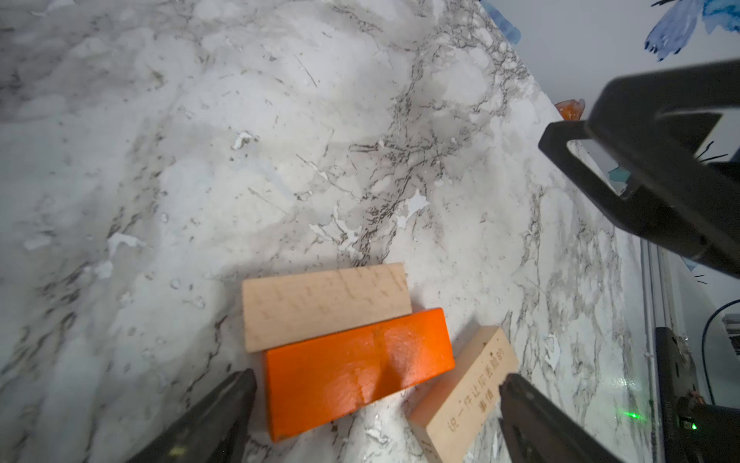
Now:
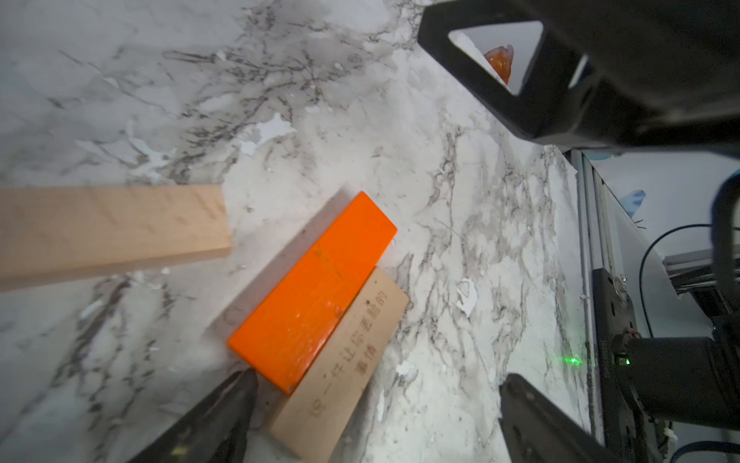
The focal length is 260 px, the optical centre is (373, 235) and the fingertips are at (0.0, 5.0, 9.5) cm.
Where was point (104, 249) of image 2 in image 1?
[349, 317]
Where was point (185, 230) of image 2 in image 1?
[387, 301]
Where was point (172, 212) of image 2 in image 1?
[379, 287]
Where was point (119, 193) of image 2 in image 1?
[352, 273]
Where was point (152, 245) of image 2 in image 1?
[372, 313]
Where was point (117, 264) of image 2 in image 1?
[355, 327]
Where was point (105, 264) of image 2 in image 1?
[351, 328]
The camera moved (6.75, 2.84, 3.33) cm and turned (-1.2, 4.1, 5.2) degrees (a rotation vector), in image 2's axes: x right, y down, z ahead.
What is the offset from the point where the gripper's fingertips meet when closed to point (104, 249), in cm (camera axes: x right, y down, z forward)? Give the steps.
Match in image 1: (349, 317)
Lens distortion: small
With the camera's turn undone = (349, 317) rotated by (1.2, -4.1, -5.2) degrees = (338, 314)
Disparity in x = 338 - 104 = 234 px
Pixels from centre = 338 - 373 = -35 px
Depth = (focal length * move right - pixels from centre * move ahead) / disparity = (260 * 6.75 - (-35) * 3.33) / 234 = (1755 - (-116.55)) / 234 = 1871.55 / 234 = 8.0 cm
Right of the camera = (x - centre x) * depth / focal length = (104 - 373) * 8.0 / 260 = -8.3 cm
Down from the camera = (y - centre y) * depth / focal length = (249 - 235) * 8.0 / 260 = 0.4 cm
Offset = (right, down, depth) - fingertips = (-8.3, 0.4, 8.0) - (0.0, 5.0, 9.5) = (-8.3, -4.6, -1.5) cm
Between the fingers? no
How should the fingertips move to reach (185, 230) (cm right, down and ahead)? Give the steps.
Match in image 1: (387, 301)
Lens distortion: small
With the camera's turn undone = (387, 301) rotated by (1.2, -4.1, -5.2) degrees = (374, 294)
Disparity in x = 374 - 185 = 189 px
Pixels from centre = 374 - 373 = 1 px
Depth = (focal length * move right - pixels from centre * move ahead) / disparity = (260 * 6.75 - 1 * 3.33) / 189 = (1755 - 3.33) / 189 = 1751.67 / 189 = 9.3 cm
Right of the camera = (x - centre x) * depth / focal length = (185 - 373) * 9.3 / 260 = -6.7 cm
Down from the camera = (y - centre y) * depth / focal length = (230 - 235) * 9.3 / 260 = -0.2 cm
Offset = (right, down, depth) - fingertips = (-6.7, -0.2, 9.3) - (0.0, 5.0, 9.5) = (-6.7, -5.2, -0.2) cm
Between the fingers? no
